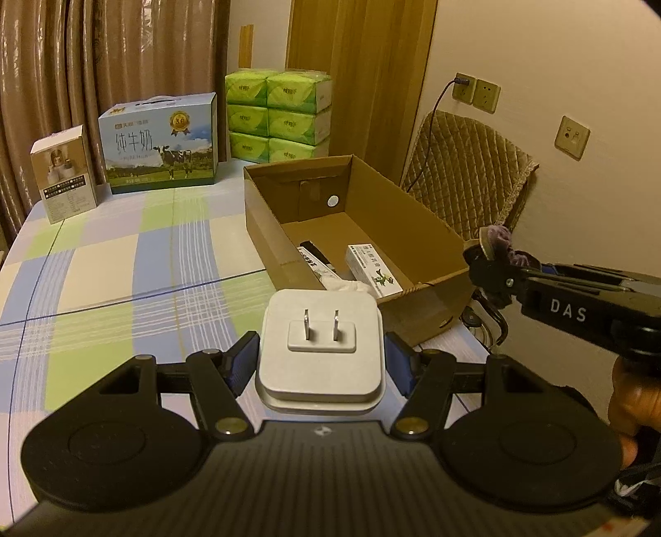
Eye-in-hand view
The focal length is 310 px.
Operator: Please state how far the cardboard box near (x=334, y=202) has to travel left/right, up/down and forward/back, in directions relative to the camera, to get to the white power adapter near (x=322, y=362). (in cm)
Robot: left by 2.3 cm, down by 16.0 cm and back by 47.9 cm
Operator: With an aperture of 10 cm, is the gripper too narrow for the white power adapter? Return a boolean.
Robot: false
